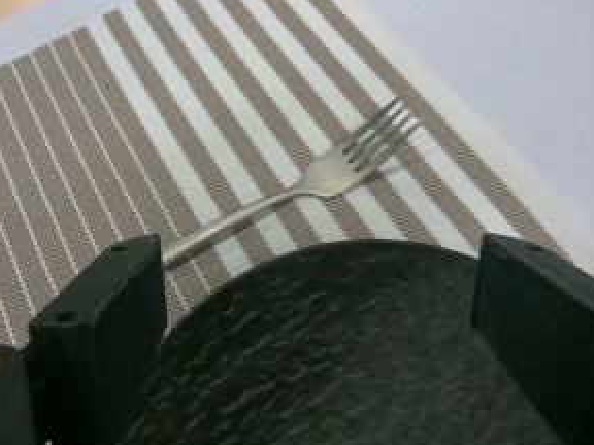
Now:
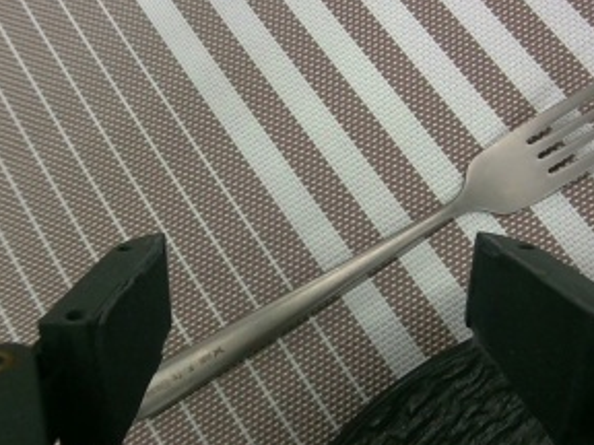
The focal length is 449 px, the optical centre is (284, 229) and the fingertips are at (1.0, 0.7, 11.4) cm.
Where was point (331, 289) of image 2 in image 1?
[207, 240]
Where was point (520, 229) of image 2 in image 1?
[337, 207]
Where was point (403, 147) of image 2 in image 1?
[265, 156]
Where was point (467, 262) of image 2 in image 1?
[300, 228]
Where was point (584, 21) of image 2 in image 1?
[374, 73]
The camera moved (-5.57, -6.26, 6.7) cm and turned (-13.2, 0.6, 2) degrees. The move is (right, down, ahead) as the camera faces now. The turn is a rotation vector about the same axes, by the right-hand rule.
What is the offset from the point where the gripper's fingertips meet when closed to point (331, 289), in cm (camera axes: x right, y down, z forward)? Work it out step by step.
Match in image 1: (207, 240)
Lens distortion: small
Corrected for the turn = (207, 240) rotated by (13.2, -0.6, -2) degrees = (199, 138)
Parallax in y = 138 - 289 = -151 px
Pixels from centre = 138 - 229 = -91 px
Depth = (focal length * move down - pixels from centre * move ahead) / parallax = (449 * (-6.26) - (-91) * 6.7) / (-151) = (-2810.74 - (-609.7)) / (-151) = -2201.04 / (-151) = 14.6 cm
Right of the camera = (x - centre x) * depth / focal length = (331 - 284) * 14.6 / 449 = 1.5 cm
Down from the camera = (y - centre y) * depth / focal length = (289 - 229) * 14.6 / 449 = 2.0 cm
From the fingertips = (right, down, depth) - fingertips = (1.5, 2.0, 14.6) - (1.0, 0.7, 11.4) = (0.5, 1.3, 3.2) cm
Would closing now pinch that exact spot? no
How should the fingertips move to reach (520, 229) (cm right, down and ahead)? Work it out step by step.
Match in image 1: (337, 207)
Lens distortion: small
Corrected for the turn = (337, 207) rotated by (13.2, -0.6, -2) degrees = (332, 98)
Parallax in x = 332 - 520 = -188 px
Pixels from centre = 332 - 284 = 48 px
Depth = (focal length * move right - pixels from centre * move ahead) / parallax = (449 * (-5.57) - 48 * 6.7) / (-188) = (-2500.93 - 321.6) / (-188) = -2822.53 / (-188) = 15.0 cm
Right of the camera = (x - centre x) * depth / focal length = (520 - 284) * 15.0 / 449 = 7.9 cm
Down from the camera = (y - centre y) * depth / focal length = (229 - 229) * 15.0 / 449 = 0.0 cm
From the fingertips = (right, down, depth) - fingertips = (7.9, 0.0, 15.0) - (1.0, 0.7, 11.4) = (6.9, -0.7, 3.6) cm
Would closing now pinch that exact spot? no
